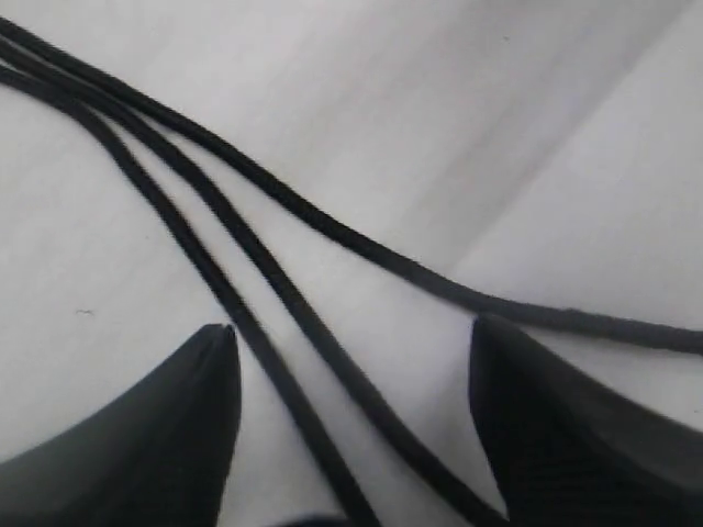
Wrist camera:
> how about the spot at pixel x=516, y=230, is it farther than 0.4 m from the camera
No
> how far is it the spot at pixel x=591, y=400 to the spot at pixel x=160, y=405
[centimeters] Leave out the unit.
6.3
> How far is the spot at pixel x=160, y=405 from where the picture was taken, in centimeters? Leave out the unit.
8.1
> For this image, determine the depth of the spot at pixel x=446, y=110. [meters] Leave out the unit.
0.192
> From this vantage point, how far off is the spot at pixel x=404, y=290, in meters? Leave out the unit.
0.173
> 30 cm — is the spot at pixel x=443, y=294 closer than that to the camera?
Yes
